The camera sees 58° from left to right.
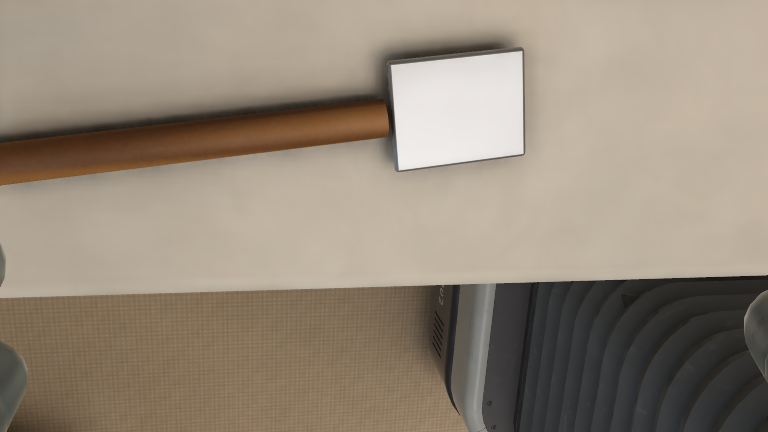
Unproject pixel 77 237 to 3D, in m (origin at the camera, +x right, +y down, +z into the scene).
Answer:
(-0.141, 0.010, 0.319)

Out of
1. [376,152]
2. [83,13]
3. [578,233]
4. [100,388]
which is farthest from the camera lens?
[100,388]

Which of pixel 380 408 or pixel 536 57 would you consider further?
pixel 380 408

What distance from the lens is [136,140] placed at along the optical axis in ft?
0.967

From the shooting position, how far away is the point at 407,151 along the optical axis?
32.3 cm

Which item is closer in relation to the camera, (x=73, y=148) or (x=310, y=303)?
(x=73, y=148)

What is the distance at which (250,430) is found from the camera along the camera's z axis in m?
1.292

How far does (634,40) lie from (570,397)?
662 millimetres

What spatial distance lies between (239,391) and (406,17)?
41.94 inches

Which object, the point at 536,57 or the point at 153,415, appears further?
the point at 153,415

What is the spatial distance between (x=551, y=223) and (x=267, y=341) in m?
0.950

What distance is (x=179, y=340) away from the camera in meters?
1.207

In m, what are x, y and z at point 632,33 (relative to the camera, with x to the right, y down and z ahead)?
(0.122, -0.089, 0.341)

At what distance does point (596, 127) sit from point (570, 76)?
1.22 inches

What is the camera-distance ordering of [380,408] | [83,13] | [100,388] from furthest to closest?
1. [380,408]
2. [100,388]
3. [83,13]

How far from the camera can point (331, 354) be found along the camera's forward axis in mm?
1275

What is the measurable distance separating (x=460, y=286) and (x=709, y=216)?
2.323 feet

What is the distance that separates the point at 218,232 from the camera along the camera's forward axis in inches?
13.04

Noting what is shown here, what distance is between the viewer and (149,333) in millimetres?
1192

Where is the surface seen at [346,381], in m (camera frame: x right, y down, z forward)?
(-0.070, 0.310, 1.299)

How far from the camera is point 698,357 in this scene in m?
0.688

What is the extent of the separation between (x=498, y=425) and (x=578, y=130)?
823 mm

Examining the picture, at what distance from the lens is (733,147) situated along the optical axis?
14.68 inches
